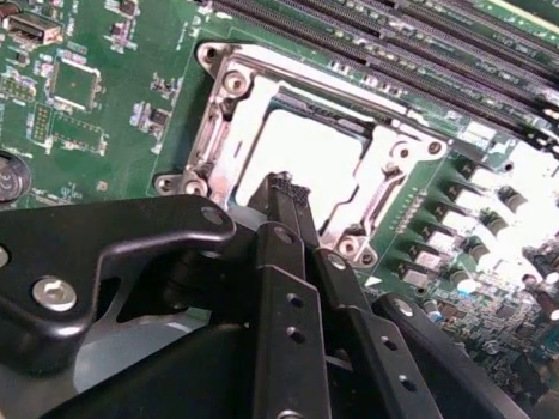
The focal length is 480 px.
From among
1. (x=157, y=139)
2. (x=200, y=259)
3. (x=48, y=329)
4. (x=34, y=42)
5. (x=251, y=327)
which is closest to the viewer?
(x=48, y=329)

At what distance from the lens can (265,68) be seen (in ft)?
0.577

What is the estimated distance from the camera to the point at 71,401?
61 millimetres

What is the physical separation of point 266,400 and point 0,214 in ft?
0.178

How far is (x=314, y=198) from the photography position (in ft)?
0.637

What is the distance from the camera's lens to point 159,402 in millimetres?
65

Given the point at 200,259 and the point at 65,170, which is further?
the point at 65,170

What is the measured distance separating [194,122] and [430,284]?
0.129 m

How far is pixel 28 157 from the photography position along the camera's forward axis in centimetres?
19.2

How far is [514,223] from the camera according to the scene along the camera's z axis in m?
0.206

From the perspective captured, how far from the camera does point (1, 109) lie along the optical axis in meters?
0.183

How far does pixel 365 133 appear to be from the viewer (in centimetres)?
18.7

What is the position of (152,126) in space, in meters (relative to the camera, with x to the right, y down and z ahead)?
(-0.051, -0.033, 0.187)

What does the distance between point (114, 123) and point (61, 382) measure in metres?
0.138

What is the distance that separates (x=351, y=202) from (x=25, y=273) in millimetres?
145

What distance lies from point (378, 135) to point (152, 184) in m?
0.094

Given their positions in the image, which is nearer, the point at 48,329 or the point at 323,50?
the point at 48,329

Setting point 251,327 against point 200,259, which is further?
point 200,259

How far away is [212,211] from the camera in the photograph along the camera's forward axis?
0.118 m

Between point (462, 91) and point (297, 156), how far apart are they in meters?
0.065

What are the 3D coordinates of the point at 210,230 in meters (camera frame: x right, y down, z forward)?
(-0.016, 0.005, 0.107)

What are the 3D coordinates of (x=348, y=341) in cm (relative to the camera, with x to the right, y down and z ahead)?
(1.4, 2.7, 9.6)

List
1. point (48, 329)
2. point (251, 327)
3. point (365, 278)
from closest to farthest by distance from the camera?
point (48, 329), point (251, 327), point (365, 278)
